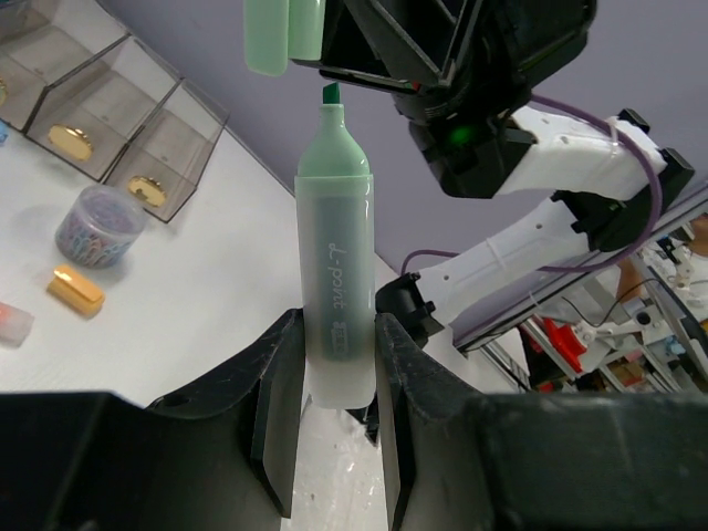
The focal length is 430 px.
Operator: Which has the larger distance to the camera, pixel [626, 183] or pixel [475, 256]?
Robot: pixel [475, 256]
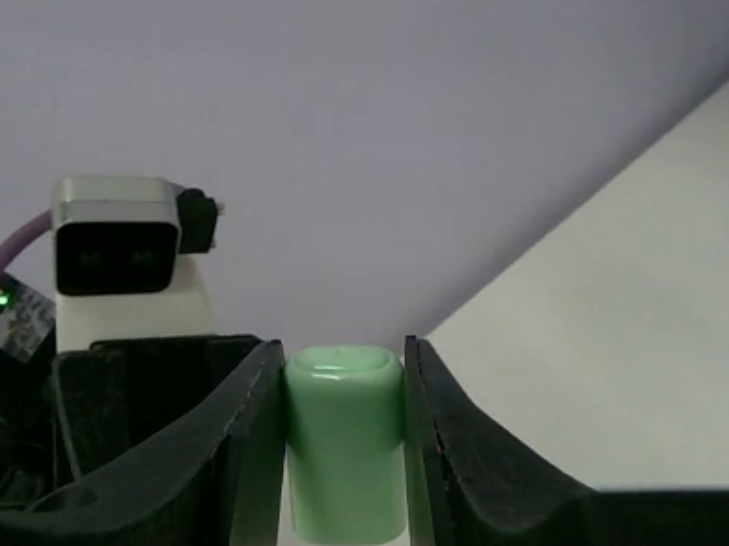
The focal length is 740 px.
Operator: Which has the larger distance to the camera, pixel [224, 530] or pixel [207, 200]?
Robot: pixel [207, 200]
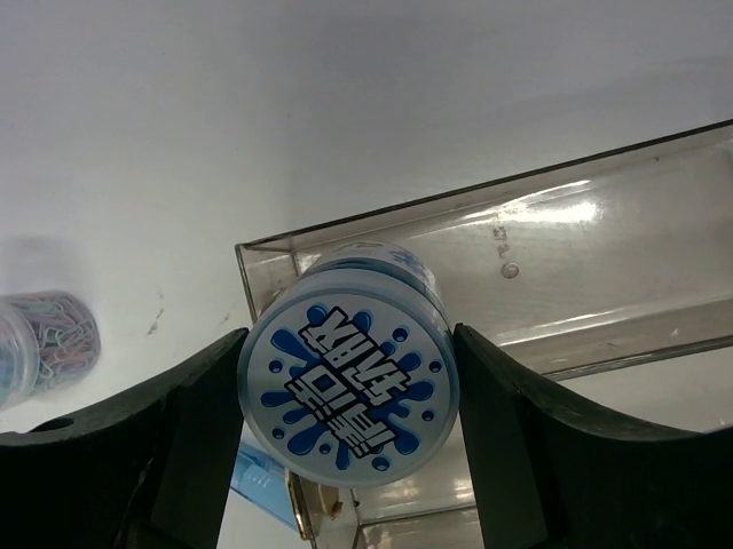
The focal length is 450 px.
Operator: Which has the larger distance to the camera, pixel [701, 53] or pixel [255, 386]?
Robot: pixel [701, 53]
